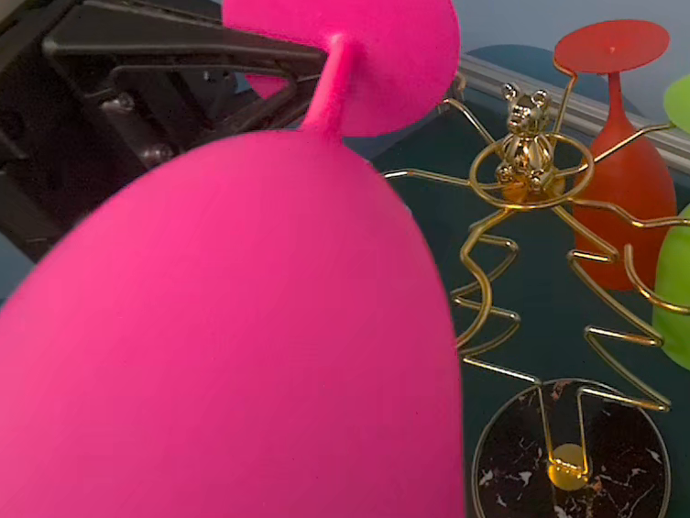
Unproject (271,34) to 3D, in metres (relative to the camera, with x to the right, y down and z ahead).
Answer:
(-0.022, -0.069, 0.209)

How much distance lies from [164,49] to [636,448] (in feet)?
1.432

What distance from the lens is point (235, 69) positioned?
0.683 feet

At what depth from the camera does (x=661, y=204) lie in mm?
387

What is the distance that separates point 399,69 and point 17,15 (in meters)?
0.119

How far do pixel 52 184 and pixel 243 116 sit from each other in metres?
0.059

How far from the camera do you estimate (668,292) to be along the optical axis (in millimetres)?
355

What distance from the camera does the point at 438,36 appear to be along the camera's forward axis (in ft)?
0.649

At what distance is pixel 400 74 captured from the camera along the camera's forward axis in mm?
209

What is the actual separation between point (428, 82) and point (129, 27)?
0.092 metres

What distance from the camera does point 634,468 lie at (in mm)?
460

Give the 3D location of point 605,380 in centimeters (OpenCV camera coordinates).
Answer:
(23.6, 10.5, 53.8)

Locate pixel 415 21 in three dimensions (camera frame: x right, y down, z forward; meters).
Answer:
(0.023, -0.073, 0.196)

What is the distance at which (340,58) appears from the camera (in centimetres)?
19.2

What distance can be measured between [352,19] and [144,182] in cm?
11.1

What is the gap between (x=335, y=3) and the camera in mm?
197

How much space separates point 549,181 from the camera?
0.301 meters
